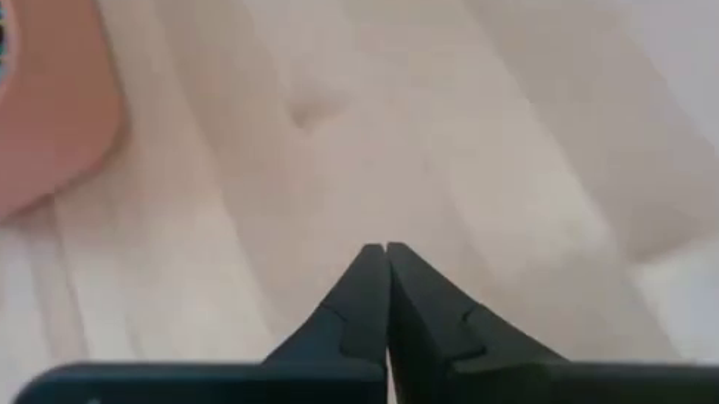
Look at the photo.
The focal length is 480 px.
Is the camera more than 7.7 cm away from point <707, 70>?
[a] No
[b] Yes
[b]
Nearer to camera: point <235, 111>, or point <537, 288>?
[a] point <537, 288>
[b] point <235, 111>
[a]
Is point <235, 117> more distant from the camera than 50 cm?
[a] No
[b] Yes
[a]
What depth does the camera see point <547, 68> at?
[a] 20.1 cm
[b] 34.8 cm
[a]
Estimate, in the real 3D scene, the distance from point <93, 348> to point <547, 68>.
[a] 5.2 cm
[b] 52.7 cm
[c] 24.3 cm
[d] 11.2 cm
[c]
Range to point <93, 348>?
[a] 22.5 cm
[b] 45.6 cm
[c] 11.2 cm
[a]
